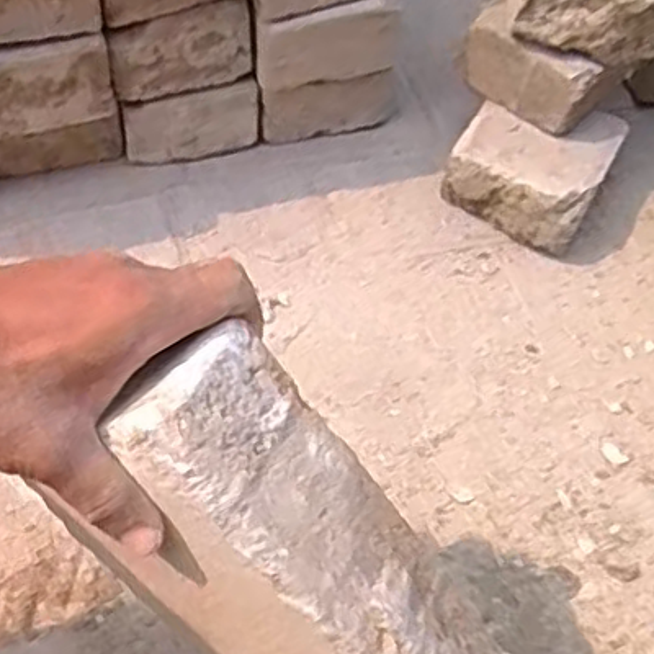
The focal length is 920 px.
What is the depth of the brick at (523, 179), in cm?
69.6
